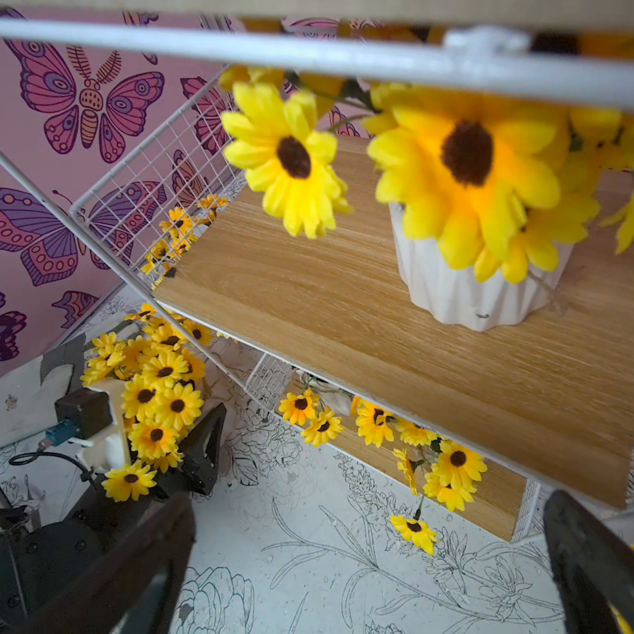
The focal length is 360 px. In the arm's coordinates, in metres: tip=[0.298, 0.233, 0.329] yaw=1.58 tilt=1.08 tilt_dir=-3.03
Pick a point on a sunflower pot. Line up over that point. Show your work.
Sunflower pot: pixel (477, 305)
Going straight down, the gripper lands at: (430, 561)
Error right in the image ≈ 0.045 m
Error up in the image ≈ 0.090 m
Image right, in the arm's axes = (cos(yaw), sin(yaw)) = (cos(1.58), sin(1.58)) = (-0.009, 1.000)
Image up, in the arm's axes = (-sin(yaw), cos(yaw)) = (-1.000, -0.009)
Move = error right × image right + error up × image up = 0.045 × (-0.009, 1.000) + 0.090 × (-1.000, -0.009) = (-0.090, 0.044) m
New position = tip + move = (0.298, 0.233) + (-0.090, 0.044) = (0.208, 0.277) m
Distance to move = √((-0.090)² + 0.044²) = 0.100 m
Lined up to begin with (within 0.02 m)? 0.100 ≥ 0.02, so no
